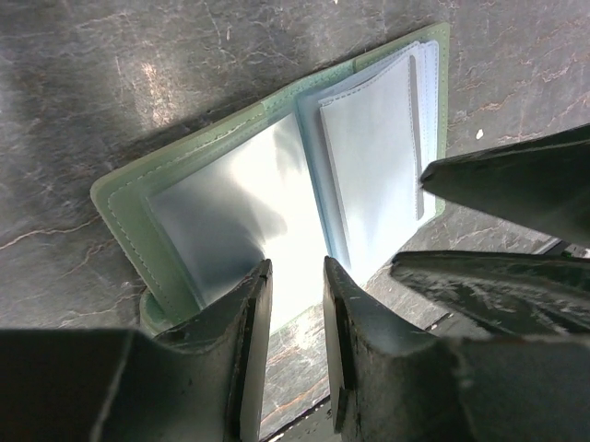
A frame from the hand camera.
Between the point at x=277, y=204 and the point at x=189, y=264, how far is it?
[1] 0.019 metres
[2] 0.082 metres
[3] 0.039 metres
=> [3]
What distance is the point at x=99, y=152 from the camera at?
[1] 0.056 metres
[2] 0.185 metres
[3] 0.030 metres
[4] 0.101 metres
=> [4]
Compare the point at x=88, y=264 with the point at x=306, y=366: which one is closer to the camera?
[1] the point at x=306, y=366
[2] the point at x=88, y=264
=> [2]
